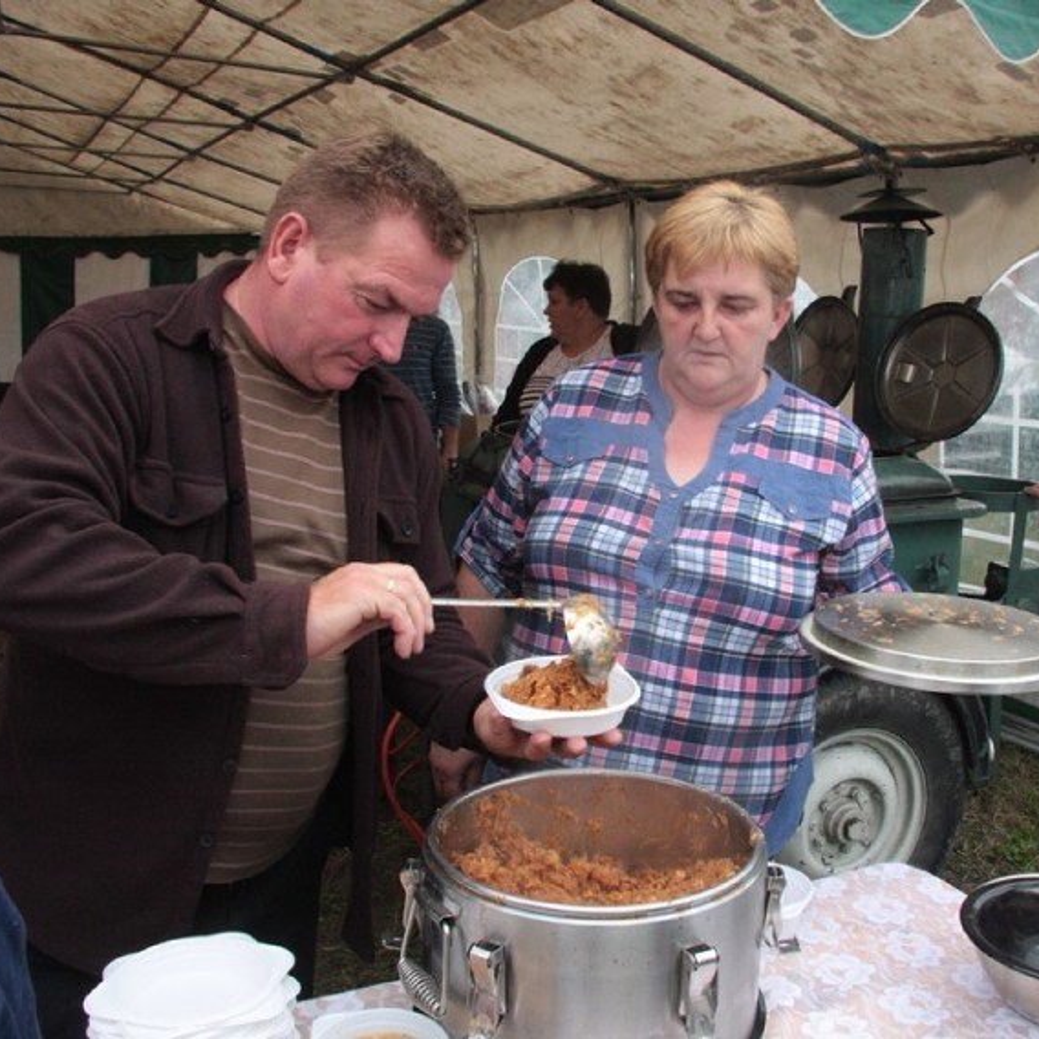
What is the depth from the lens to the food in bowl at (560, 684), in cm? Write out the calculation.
Edges: (501, 687), (607, 687)
True size across the view ≈ 15.8 cm
Size in the image = 607 - 501 = 106 px
Focal length ≈ 1100 px
Distance = focal length · true size / size in the image = 1100 · 15.8 / 106 = 164.0 cm
